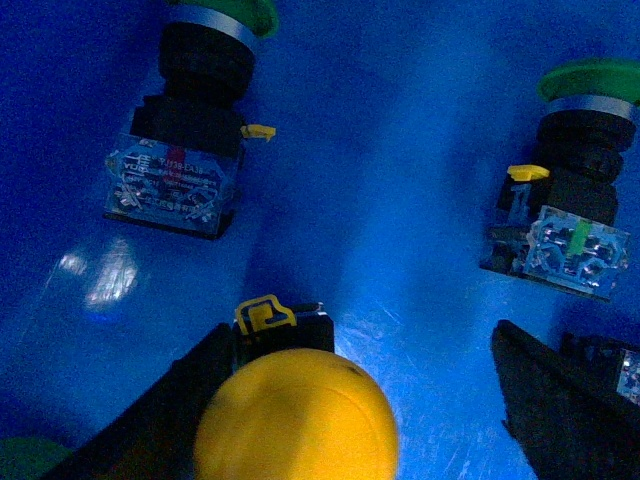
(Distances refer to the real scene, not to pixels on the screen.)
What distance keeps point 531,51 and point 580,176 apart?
72 mm

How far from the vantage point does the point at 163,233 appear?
13.9cm

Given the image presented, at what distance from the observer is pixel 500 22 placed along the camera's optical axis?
0.168m

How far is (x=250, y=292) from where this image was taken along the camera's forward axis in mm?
142

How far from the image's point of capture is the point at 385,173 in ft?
0.503

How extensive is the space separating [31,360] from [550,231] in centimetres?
17.5

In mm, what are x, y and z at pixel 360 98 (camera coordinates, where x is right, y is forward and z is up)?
(16, 155, 57)

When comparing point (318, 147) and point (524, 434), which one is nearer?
point (524, 434)

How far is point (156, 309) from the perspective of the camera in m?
0.137

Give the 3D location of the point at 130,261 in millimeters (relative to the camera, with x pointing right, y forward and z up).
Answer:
(-65, 137, -5)

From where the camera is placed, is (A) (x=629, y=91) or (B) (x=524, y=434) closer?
(B) (x=524, y=434)

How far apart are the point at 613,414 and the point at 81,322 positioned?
0.481 ft

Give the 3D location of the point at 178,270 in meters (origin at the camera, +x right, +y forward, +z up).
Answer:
(-0.049, 0.139, -0.009)

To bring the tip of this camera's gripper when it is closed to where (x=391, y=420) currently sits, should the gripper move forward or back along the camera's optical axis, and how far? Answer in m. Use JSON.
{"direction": "back", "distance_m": 0.026}

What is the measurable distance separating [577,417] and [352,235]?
3.67 inches

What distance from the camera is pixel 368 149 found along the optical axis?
0.153 meters

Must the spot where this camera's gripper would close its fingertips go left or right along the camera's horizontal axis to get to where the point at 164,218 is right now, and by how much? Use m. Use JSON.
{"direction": "left", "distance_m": 0.053}

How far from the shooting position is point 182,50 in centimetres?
11.3

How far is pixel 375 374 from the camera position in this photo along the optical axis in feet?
0.485

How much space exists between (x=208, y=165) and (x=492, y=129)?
0.378 feet

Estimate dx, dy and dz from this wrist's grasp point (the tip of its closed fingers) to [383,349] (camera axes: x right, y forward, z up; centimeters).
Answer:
(1.5, 4.7, -1.7)

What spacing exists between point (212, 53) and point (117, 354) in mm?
102

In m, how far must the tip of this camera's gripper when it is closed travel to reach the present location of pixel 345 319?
0.046

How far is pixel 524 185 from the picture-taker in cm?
13.7
